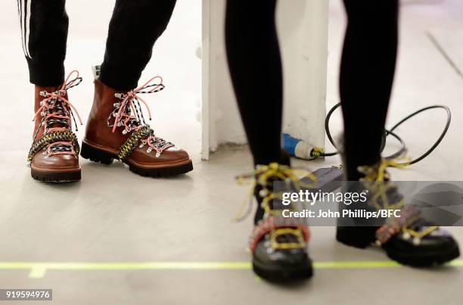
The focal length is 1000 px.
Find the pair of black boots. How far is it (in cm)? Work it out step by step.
Pixel: (293, 234)
Edge pixels: (256, 225), (454, 239)
Size in the image = √((454 − 256)² + (239 − 225)²) = 198 px
Real size ≈ 34.0 cm
Distance from the camera = focal length × real size / size in the image = 1000 × 34.0 / 198 = 171.7 cm
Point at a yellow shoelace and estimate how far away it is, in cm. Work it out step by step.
Pixel: (271, 195)
Edge pixels: (270, 163), (282, 249)
Size in the image = √((282 − 270)² + (249 − 163)²) = 87 px
Real size ≈ 14.7 cm
Distance from the camera = focal length × real size / size in the image = 1000 × 14.7 / 87 = 169.0 cm
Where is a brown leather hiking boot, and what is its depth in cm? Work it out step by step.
Pixel: (129, 134)
Edge pixels: (93, 101), (178, 174)
Size in the image = √((178 − 93)² + (174 − 101)²) = 112 px
Real size ≈ 23.7 cm
Distance from the camera = focal length × real size / size in the image = 1000 × 23.7 / 112 = 211.6 cm
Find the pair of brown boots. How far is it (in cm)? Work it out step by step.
Pixel: (100, 135)
Edge pixels: (35, 127), (187, 153)
Size in the image = √((187 − 35)² + (153 − 127)²) = 154 px
Real size ≈ 32.6 cm
Distance from the camera = focal length × real size / size in the image = 1000 × 32.6 / 154 = 211.7 cm
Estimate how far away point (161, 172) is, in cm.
211.0
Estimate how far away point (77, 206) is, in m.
1.97
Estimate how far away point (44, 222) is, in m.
1.91
